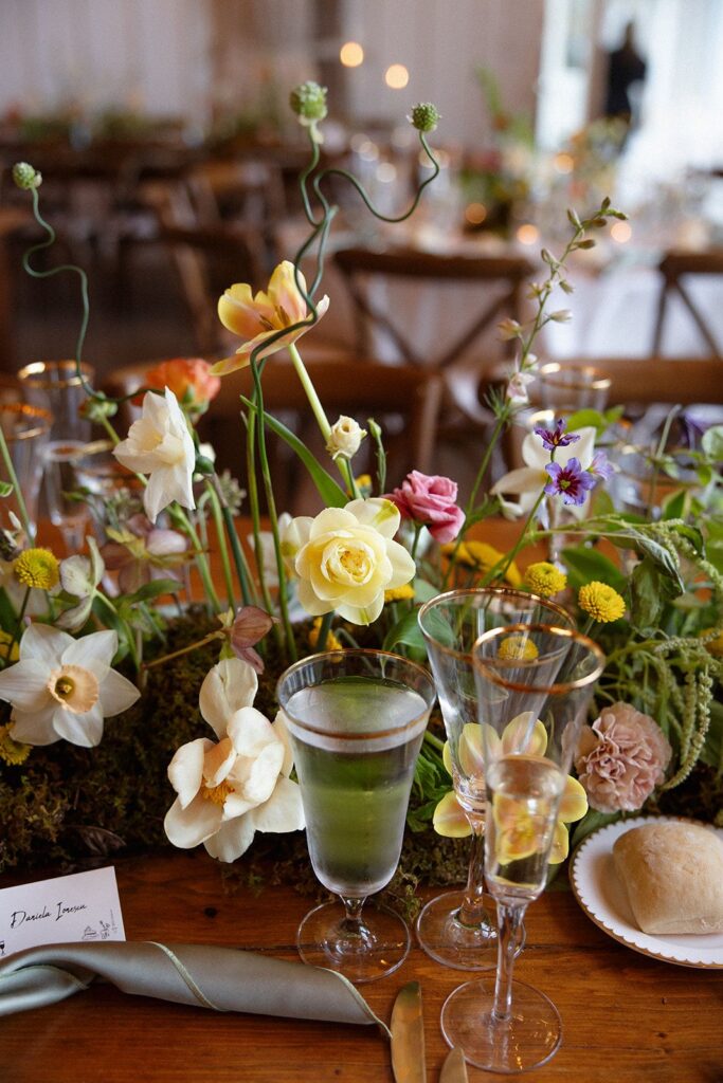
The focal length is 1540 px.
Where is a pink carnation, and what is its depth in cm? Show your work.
Pixel: (621, 759)
Edge pixels: (609, 811), (633, 708)
Size in pixels = √((633 − 609)² + (811 − 708)²) = 106 px
Physical size ≈ 6.5 cm
Depth = focal length × physical size / size in pixels = 1540 × 6.5 / 106 = 94.4 cm
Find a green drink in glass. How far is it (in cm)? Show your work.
Pixel: (354, 796)
Edge pixels: (354, 978), (357, 649)
Size in pixels = √((357 − 354)² + (978 − 649)²) = 329 px
Physical size ≈ 18.0 cm
Depth = focal length × physical size / size in pixels = 1540 × 18.0 / 329 = 84.3 cm
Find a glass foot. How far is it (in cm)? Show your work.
Pixel: (502, 1035)
Edge pixels: (443, 1012), (560, 1040)
Size in pixels = √((560 − 443)² + (1040 − 1012)²) = 120 px
Physical size ≈ 6.6 cm
Depth = focal length × physical size / size in pixels = 1540 × 6.6 / 120 = 84.7 cm
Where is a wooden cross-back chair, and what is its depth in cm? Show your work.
Pixel: (338, 397)
Edge pixels: (104, 387), (436, 422)
Size in pixels = √((436 − 104)² + (422 − 387)²) = 334 px
Physical size ≈ 36.9 cm
Depth = focal length × physical size / size in pixels = 1540 × 36.9 / 334 = 170.1 cm
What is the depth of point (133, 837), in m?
0.974
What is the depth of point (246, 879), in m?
0.946
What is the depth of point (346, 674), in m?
0.860
